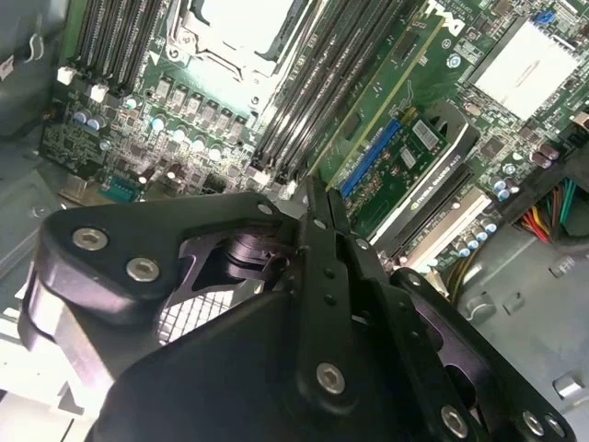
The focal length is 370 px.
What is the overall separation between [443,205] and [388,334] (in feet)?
0.654

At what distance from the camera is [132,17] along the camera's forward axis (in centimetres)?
21.1

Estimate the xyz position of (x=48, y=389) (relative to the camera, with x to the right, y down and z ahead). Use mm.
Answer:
(-307, 215, 451)

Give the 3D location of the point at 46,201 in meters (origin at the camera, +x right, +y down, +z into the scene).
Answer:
(-0.148, -0.010, 0.217)

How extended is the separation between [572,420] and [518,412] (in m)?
0.150

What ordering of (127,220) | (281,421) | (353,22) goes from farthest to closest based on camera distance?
(353,22) → (127,220) → (281,421)

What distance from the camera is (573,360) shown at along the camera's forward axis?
197 mm

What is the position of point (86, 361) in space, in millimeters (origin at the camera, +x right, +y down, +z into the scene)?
(-38, 27, 67)

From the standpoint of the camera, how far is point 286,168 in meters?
0.258

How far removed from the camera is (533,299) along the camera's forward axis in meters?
0.234

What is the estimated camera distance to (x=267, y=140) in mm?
250

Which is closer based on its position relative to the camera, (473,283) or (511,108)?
(511,108)

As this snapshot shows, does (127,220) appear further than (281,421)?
Yes

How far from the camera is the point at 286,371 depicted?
6.7 cm

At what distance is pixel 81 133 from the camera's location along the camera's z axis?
0.831ft

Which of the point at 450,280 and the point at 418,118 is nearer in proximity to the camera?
the point at 418,118

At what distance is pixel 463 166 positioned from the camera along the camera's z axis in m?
0.253

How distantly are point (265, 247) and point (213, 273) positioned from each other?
0.059 ft

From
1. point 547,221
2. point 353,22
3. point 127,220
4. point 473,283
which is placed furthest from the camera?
point 473,283

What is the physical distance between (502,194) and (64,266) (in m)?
0.270

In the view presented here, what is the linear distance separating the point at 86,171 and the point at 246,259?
0.194 metres

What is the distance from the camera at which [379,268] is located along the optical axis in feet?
0.402

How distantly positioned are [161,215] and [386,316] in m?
0.061
